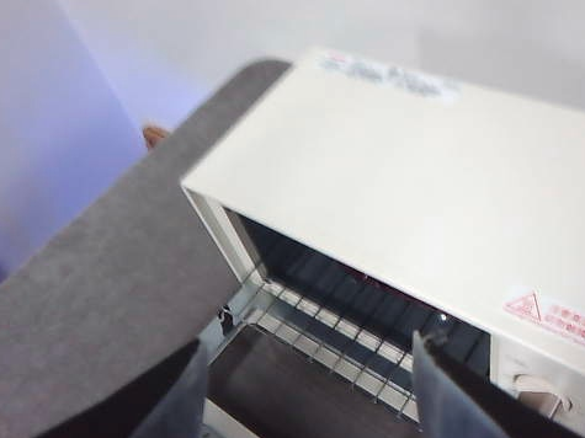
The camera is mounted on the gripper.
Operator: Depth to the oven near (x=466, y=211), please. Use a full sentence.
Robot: The camera is separated from the oven near (x=466, y=211) by 37.7 centimeters.
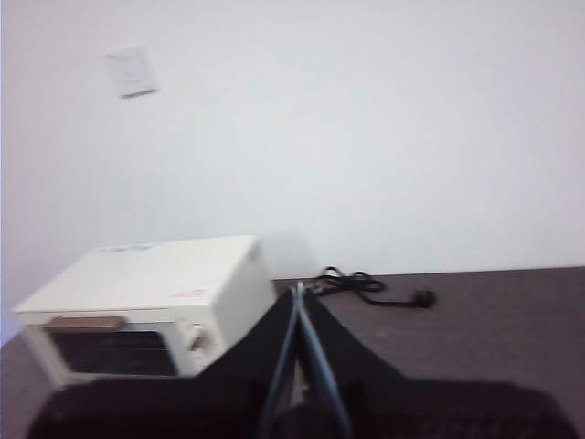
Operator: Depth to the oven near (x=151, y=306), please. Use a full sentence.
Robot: The camera is separated from the oven near (x=151, y=306) by 57.3 centimeters.
